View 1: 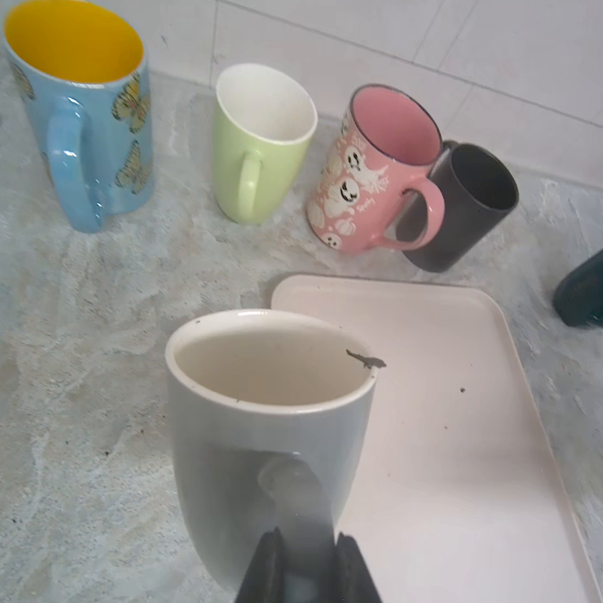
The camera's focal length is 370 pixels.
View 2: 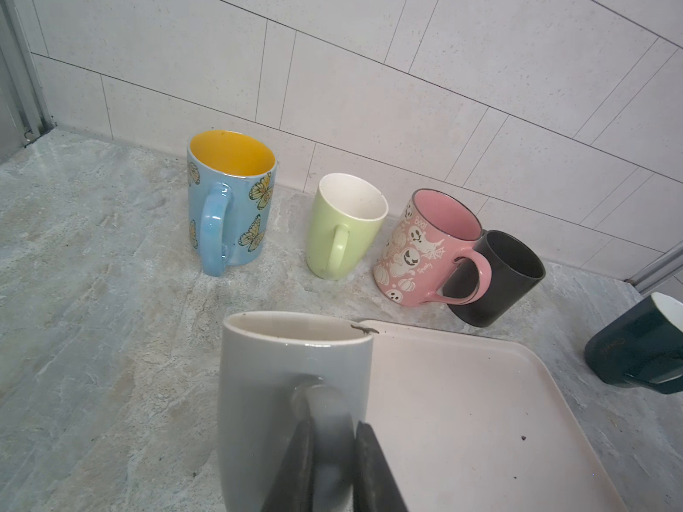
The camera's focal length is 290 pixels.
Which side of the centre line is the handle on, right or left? left
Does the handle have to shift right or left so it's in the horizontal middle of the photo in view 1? right
